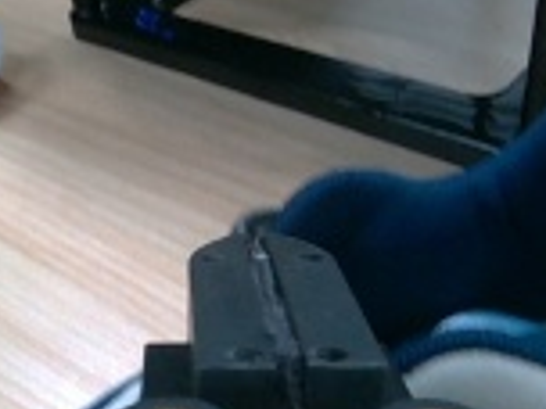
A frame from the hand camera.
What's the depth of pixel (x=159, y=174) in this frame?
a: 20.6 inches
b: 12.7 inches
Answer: b
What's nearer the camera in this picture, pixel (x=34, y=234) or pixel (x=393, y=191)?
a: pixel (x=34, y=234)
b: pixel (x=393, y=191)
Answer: b
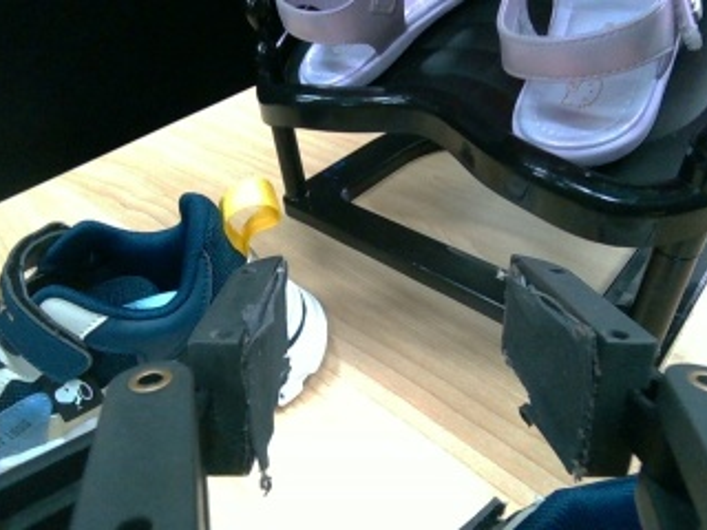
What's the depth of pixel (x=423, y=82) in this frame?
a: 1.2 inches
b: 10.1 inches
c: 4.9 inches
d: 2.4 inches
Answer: b
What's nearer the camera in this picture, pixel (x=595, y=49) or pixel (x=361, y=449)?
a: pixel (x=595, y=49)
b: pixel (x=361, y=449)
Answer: a
